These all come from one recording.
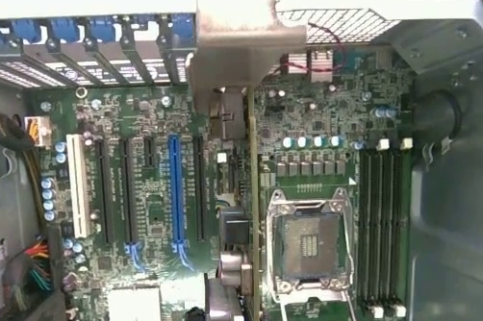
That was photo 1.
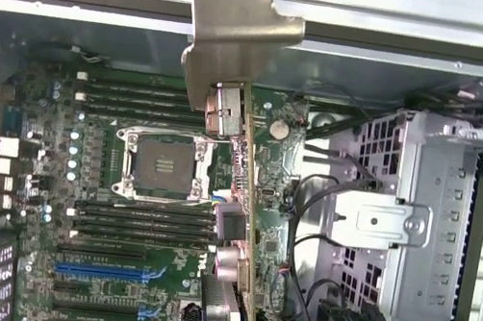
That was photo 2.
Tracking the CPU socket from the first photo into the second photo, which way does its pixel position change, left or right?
Left.
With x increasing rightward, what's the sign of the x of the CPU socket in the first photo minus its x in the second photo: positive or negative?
Positive.
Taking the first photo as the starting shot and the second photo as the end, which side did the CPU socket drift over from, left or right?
Right.
